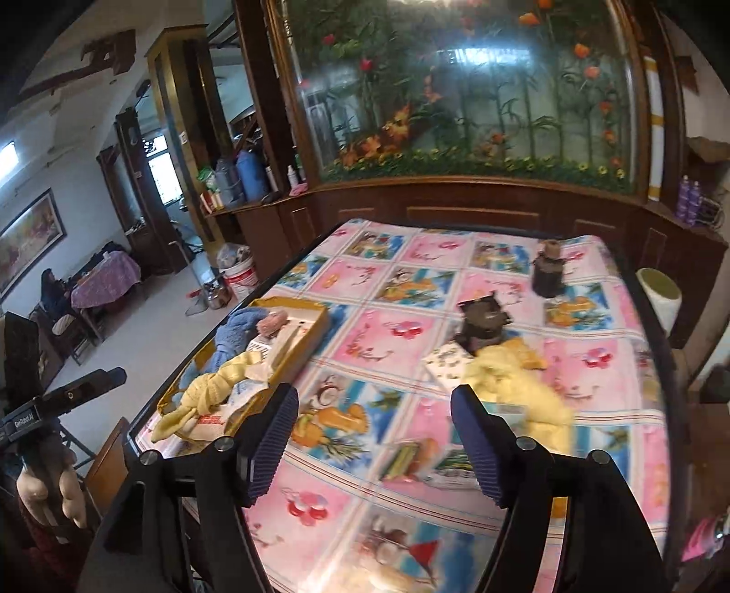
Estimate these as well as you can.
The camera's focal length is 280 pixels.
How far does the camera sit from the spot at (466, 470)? Approximately 0.25m.
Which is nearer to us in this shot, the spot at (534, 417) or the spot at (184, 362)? The spot at (534, 417).
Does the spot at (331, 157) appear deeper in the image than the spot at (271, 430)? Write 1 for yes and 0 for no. 1
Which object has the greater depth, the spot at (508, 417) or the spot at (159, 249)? The spot at (159, 249).
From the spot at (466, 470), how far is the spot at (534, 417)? Approximately 0.09m.
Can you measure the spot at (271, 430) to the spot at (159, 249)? Approximately 4.05m.
